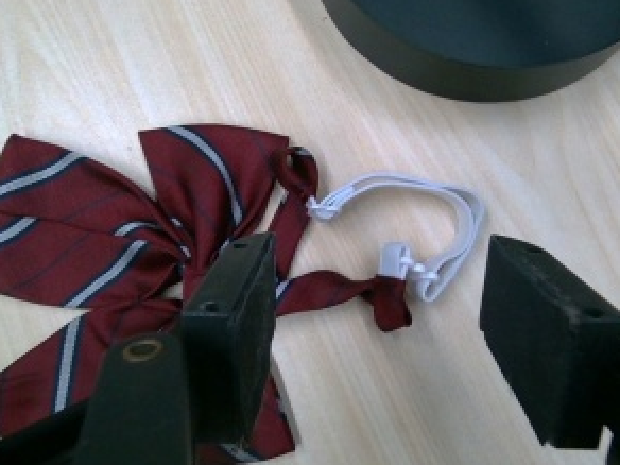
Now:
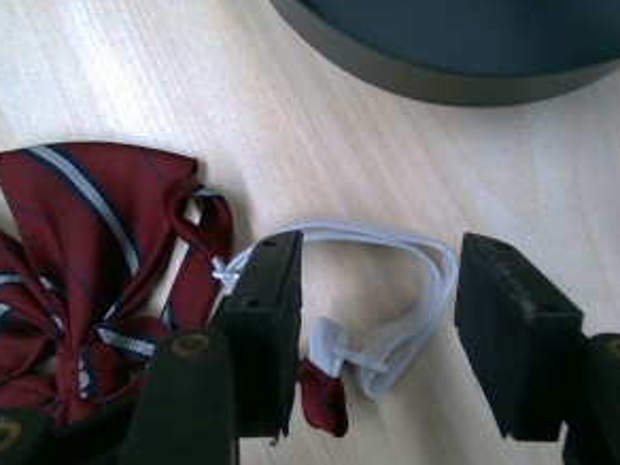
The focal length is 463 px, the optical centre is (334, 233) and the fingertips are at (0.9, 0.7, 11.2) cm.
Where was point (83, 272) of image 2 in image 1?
[209, 213]
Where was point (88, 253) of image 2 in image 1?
[212, 200]
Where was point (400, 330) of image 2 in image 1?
[446, 250]
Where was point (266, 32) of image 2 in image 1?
[338, 53]
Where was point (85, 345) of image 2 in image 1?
[208, 266]
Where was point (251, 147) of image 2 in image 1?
[328, 130]
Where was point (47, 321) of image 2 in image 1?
[177, 250]
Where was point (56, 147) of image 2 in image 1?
[188, 127]
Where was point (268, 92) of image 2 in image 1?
[340, 93]
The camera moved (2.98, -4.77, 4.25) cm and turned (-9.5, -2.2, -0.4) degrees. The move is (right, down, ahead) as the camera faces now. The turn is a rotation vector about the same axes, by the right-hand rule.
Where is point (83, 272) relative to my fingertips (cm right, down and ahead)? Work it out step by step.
Same point in image 1: (209, 213)
Lens distortion: small
Without the rotation = (209, 213) rotated by (9.5, 2.2, 0.4) degrees = (226, 135)
Shift in x = 226 - 83 = 143 px
Pixels from centre = 226 - 334 = -108 px
Depth = (focal length * move right - pixels from centre * move ahead) / shift = (463 * 2.98 - (-108) * 4.25) / 143 = (1379.74 - (-459)) / 143 = 1838.74 / 143 = 12.9 cm
Right of the camera = (x - centre x) * depth / focal length = (83 - 334) * 12.9 / 463 = -7.0 cm
Down from the camera = (y - centre y) * depth / focal length = (272 - 233) * 12.9 / 463 = 1.1 cm
From the fingertips = (right, down, depth) - fingertips = (-7.0, 1.1, 12.9) - (0.9, 0.7, 11.2) = (-7.9, 0.4, 1.7) cm
Between the fingers? no
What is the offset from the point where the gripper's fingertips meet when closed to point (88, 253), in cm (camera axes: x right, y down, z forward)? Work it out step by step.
Same point in image 1: (212, 200)
Lens distortion: small
Without the rotation = (212, 200) rotated by (9.5, 2.2, 0.4) degrees = (228, 121)
Shift in x = 228 - 88 = 140 px
Pixels from centre = 228 - 334 = -106 px
Depth = (focal length * move right - pixels from centre * move ahead) / shift = (463 * 2.98 - (-106) * 4.25) / 140 = (1379.74 - (-450.5)) / 140 = 1830.24 / 140 = 13.1 cm
Right of the camera = (x - centre x) * depth / focal length = (88 - 334) * 13.1 / 463 = -7.0 cm
Down from the camera = (y - centre y) * depth / focal length = (253 - 233) * 13.1 / 463 = 0.6 cm
From the fingertips = (right, down, depth) - fingertips = (-7.0, 0.6, 13.1) - (0.9, 0.7, 11.2) = (-7.9, -0.1, 1.9) cm
Between the fingers? no
